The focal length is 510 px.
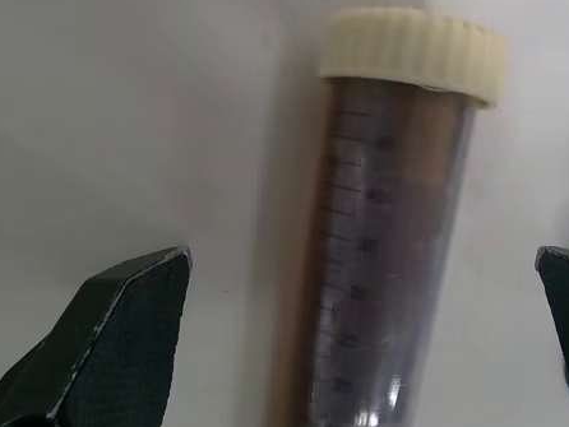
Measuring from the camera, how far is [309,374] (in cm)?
10.3

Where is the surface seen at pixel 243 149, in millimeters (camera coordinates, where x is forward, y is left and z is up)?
(105, 8, 13)

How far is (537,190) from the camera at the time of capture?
130 mm

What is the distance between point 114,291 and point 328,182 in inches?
1.83

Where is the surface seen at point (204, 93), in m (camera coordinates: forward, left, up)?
(0.101, 0.016, 0.024)

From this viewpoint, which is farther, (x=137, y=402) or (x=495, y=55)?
(x=495, y=55)

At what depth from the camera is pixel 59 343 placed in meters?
0.066

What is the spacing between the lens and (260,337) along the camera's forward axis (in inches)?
4.53

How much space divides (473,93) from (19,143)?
8.4 cm

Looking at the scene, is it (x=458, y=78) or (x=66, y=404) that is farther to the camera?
(x=458, y=78)

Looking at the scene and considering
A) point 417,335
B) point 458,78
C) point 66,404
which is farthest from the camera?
point 417,335

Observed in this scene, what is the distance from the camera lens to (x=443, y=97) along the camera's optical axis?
9.2 centimetres

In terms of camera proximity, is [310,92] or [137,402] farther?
[310,92]

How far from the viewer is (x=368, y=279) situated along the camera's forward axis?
9.9 centimetres

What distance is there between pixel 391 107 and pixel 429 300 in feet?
0.153

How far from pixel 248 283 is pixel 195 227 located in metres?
0.017

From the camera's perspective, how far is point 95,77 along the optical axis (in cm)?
9.5

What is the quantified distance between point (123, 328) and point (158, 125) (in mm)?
43

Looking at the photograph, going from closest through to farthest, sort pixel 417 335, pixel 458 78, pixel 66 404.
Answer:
pixel 66 404
pixel 458 78
pixel 417 335

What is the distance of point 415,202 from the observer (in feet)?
0.317

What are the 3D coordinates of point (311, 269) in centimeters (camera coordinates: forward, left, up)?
(10.6, -0.6, -1.2)

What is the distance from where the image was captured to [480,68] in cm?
9.2

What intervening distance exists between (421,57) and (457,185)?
0.112 feet
